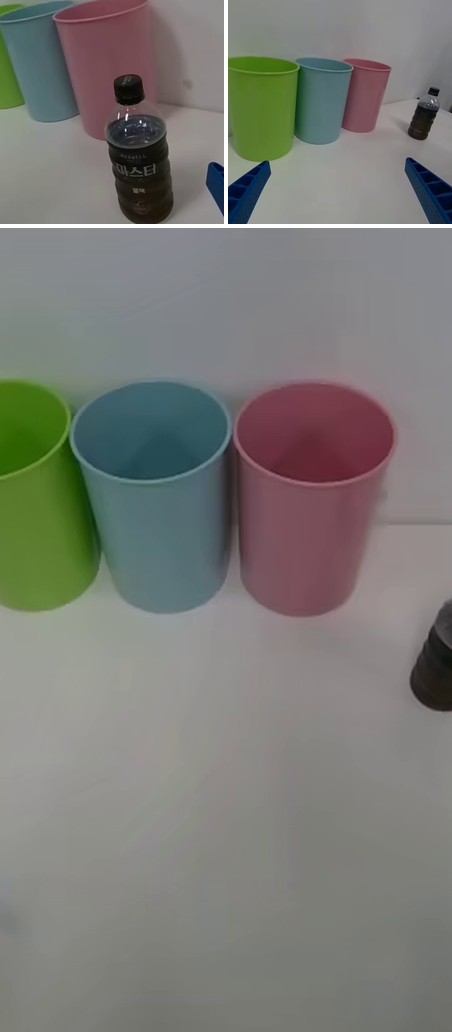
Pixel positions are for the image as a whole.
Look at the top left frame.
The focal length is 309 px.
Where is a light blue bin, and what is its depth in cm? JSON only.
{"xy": [42, 58], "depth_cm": 57.9}
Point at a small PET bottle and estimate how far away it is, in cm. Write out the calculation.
Position in the image: (137, 163)
Opposite edges: (108, 153), (168, 146)
Apparent size = sqrt((168 - 108)^2 + (153 - 146)^2) = 60 px
Actual size ≈ 6.7 cm
Depth = focal length * actual size / apparent size = 309 * 6.7 / 60 = 34.5 cm
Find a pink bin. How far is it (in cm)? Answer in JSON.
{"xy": [110, 63], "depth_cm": 47.6}
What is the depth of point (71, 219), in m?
0.400
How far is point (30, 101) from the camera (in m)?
0.639
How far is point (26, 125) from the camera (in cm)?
64.9
